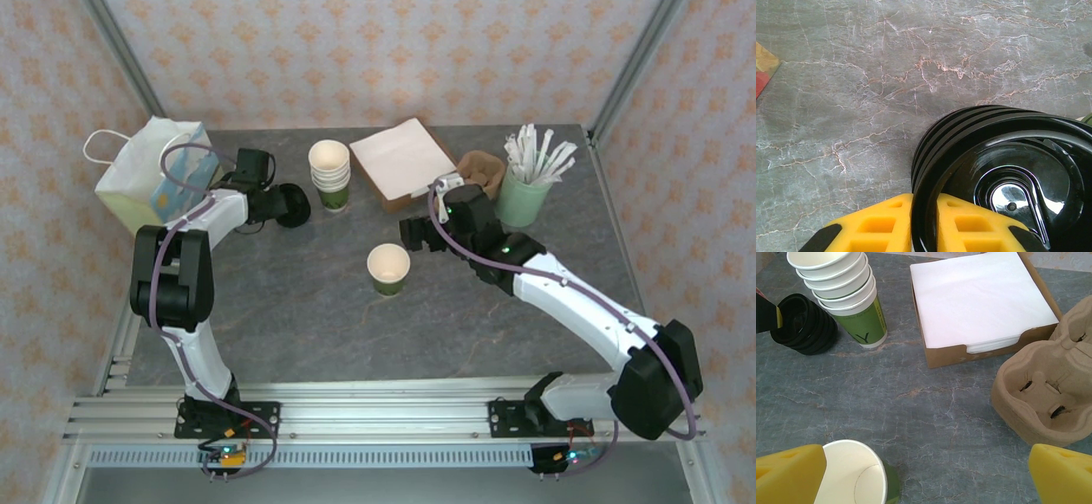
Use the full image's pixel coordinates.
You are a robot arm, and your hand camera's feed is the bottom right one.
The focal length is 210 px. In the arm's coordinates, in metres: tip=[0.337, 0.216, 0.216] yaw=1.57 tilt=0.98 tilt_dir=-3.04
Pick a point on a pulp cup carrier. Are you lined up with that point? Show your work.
Pulp cup carrier: at (1049, 394)
Spot straight below the gripper: (948, 478)
Offset right in the image ≈ 0.133 m
Offset up in the image ≈ 0.090 m
Image right, in the arm's axes = (cos(yaw), sin(yaw)) = (cos(1.57), sin(1.57)) = (0.001, 1.000)
Image up, in the arm's axes = (-sin(yaw), cos(yaw)) = (-1.000, 0.001)
Move = offset right · image right + offset up · image up = 0.133 · (0.001, 1.000) + 0.090 · (-1.000, 0.001) = (-0.090, 0.133) m
Goal = tip + move = (0.337, 0.216) + (-0.090, 0.133) = (0.247, 0.349) m
Length of the move = √((-0.090)² + 0.133²) = 0.161 m
Lined up (within 0.02 m)? 0.161 ≥ 0.02, so no
